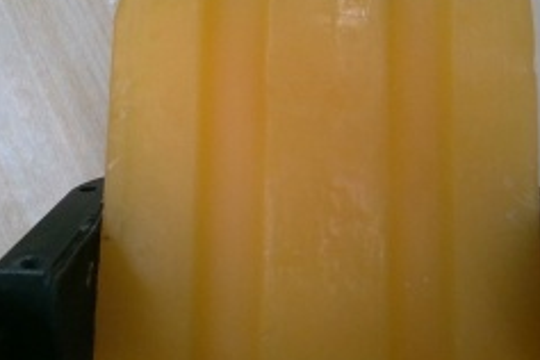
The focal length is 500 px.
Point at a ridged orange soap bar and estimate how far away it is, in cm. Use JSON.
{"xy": [317, 192], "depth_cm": 7.4}
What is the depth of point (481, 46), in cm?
7.8
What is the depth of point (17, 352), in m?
0.07
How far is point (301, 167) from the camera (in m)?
0.07
